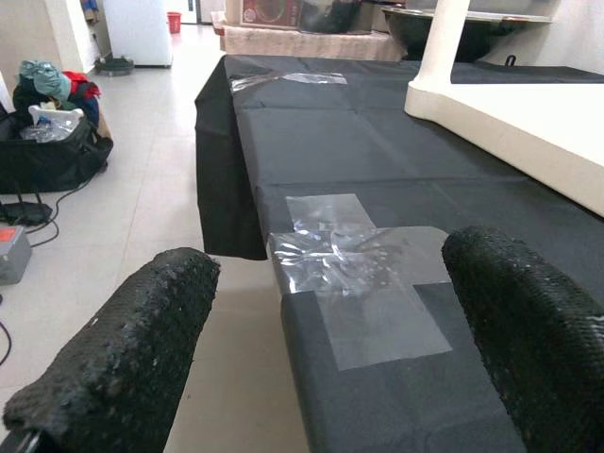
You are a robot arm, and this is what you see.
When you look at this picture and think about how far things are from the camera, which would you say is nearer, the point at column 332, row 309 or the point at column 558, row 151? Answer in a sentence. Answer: I'd say the point at column 332, row 309.
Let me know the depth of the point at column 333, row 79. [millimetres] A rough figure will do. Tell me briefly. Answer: Close to 612 millimeters.
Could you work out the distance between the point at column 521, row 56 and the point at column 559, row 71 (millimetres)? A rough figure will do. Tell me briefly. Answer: roughly 299 millimeters
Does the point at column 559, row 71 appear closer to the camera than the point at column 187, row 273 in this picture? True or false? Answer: False.
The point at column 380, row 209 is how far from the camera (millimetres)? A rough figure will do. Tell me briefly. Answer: 286 millimeters from the camera.
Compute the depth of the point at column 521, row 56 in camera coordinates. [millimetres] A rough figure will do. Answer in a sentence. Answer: Its depth is about 1103 millimeters.
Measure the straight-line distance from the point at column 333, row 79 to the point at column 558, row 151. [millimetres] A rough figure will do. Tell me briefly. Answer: Around 369 millimeters, point to point.
